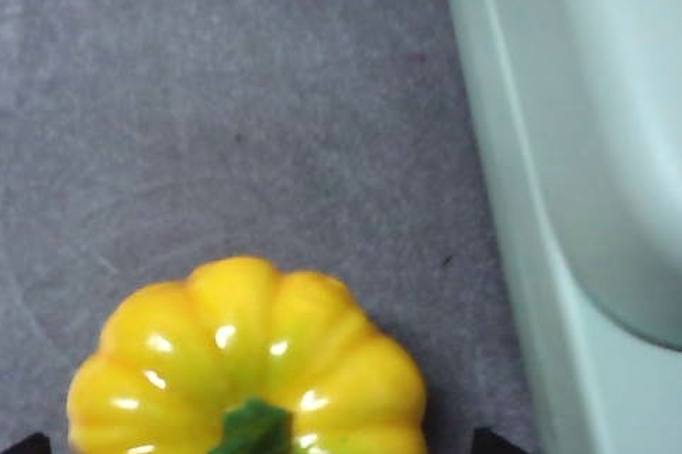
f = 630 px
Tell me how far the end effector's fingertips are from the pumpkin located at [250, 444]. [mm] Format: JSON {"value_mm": 7}
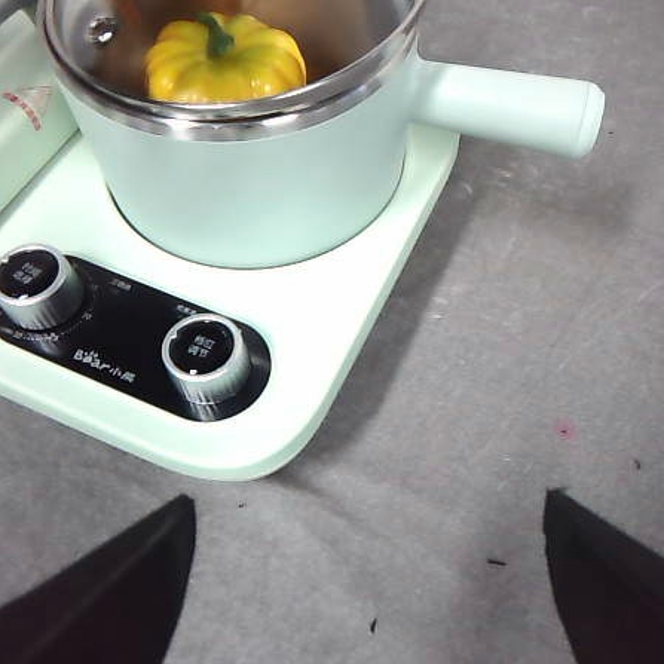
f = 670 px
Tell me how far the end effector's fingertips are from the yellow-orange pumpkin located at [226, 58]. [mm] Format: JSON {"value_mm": 263}
